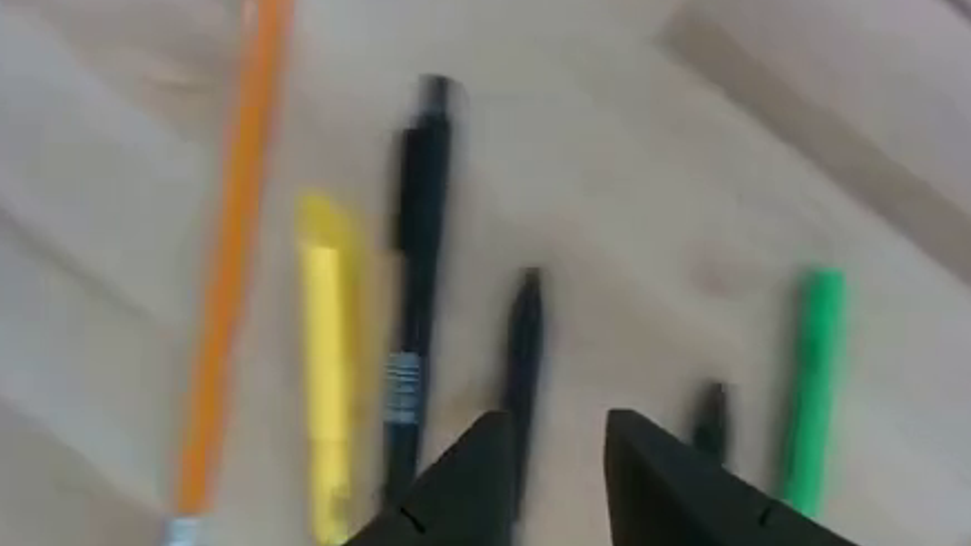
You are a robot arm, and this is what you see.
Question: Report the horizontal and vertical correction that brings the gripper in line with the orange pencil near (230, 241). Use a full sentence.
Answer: To aim the arm at the orange pencil near (230, 241), jog it 7.9 cm left and 1.2 cm up.

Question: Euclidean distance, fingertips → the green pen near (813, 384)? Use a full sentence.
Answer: From the fingertips, the distance to the green pen near (813, 384) comes to 9.1 cm.

